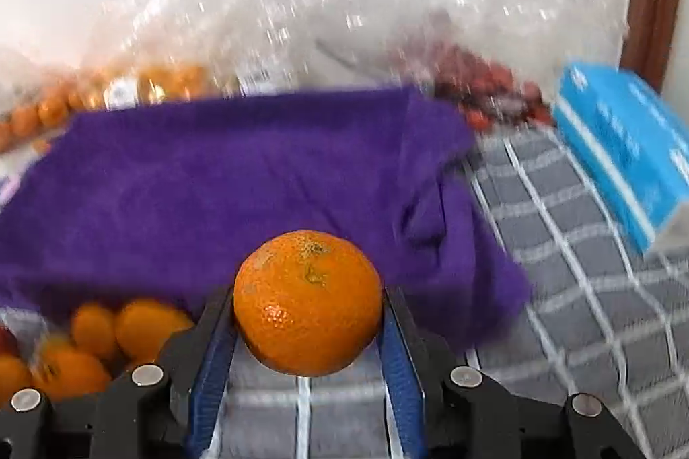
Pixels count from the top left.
Would you mind estimating how wide the large orange at (307, 292) is, in cm? Roughly is fine. Reply in plain English.
Answer: Looks like 4 centimetres.
When you look at this photo, can you tell me which of the two, the blue tissue pack or the purple towel at (155, 200), is positioned farther away from the camera that took it? Reply in plain English.
Answer: The purple towel lies farther out.
Please report the distance between the lens and the large orange at (307, 292). Answer in cm. Roughly is fine. Reply in plain English.
Answer: It's about 10 centimetres away.
